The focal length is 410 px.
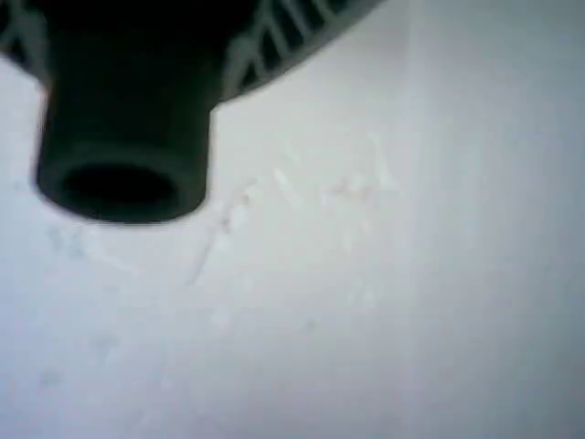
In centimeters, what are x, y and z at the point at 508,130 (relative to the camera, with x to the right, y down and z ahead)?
(11.2, -4.2, 21.2)

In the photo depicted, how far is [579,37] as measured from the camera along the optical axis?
20.1 cm

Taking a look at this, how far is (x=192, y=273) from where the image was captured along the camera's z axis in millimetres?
230

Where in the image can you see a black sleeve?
(120, 155)

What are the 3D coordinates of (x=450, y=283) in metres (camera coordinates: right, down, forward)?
(0.091, 0.039, 0.231)

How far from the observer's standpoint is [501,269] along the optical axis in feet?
0.753

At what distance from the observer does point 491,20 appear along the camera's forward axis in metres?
0.200

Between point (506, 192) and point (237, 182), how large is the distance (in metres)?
0.142

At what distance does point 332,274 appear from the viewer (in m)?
0.230

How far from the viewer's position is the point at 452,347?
9.48 inches

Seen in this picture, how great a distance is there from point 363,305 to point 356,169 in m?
0.078

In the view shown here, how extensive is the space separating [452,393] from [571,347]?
0.241ft

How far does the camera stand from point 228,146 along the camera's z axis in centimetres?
21.4

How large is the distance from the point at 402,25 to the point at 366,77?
0.029 m

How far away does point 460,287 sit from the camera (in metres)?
0.232
